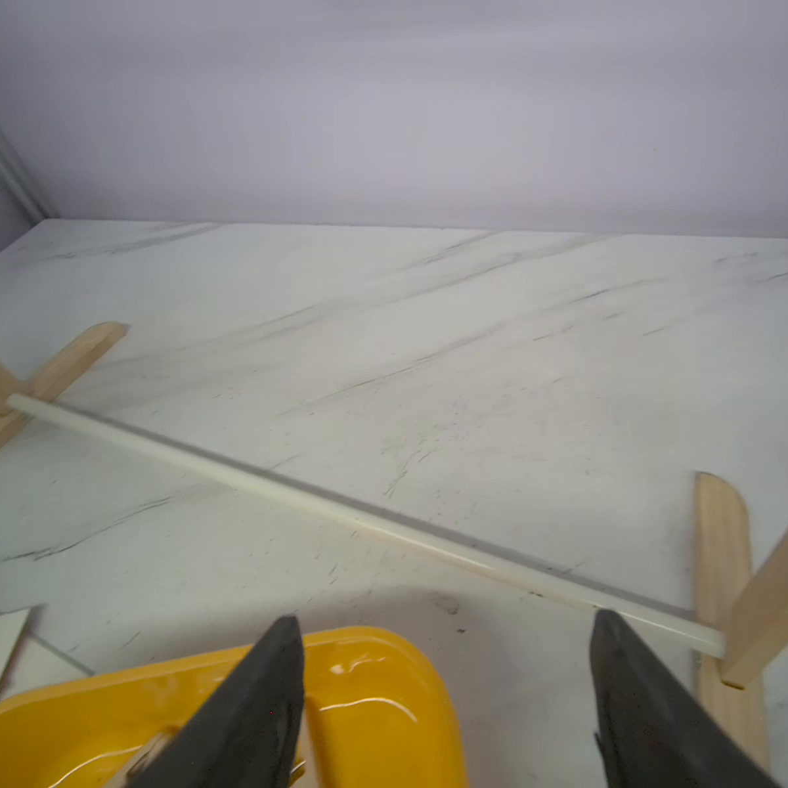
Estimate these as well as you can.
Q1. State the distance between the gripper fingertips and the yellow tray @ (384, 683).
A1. About 0.175 m from the yellow tray @ (384, 683).

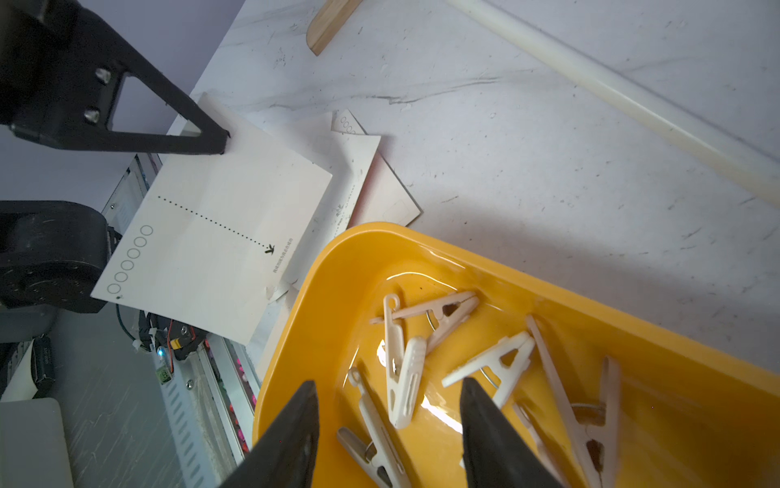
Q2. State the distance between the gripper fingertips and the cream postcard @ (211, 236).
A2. About 0.170 m from the cream postcard @ (211, 236).

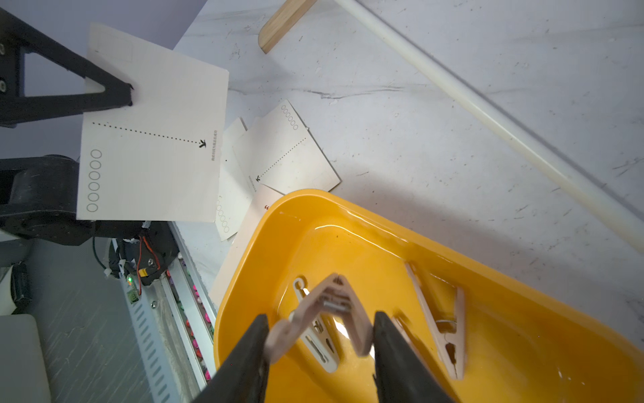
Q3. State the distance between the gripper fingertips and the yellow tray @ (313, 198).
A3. About 0.101 m from the yellow tray @ (313, 198).

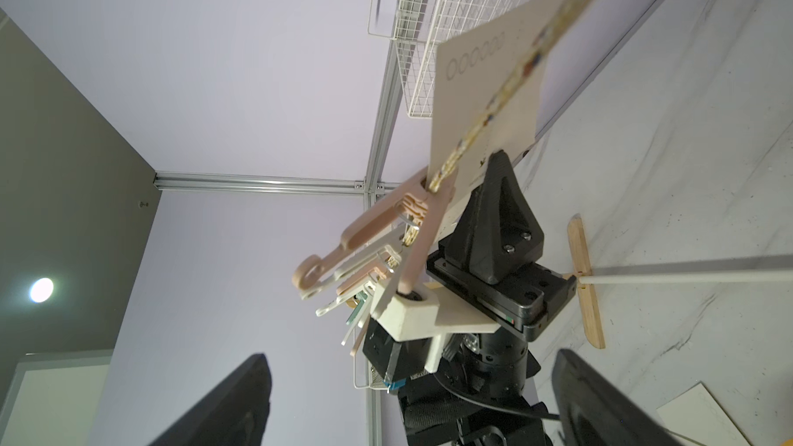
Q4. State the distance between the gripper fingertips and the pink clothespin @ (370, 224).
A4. About 0.055 m from the pink clothespin @ (370, 224).

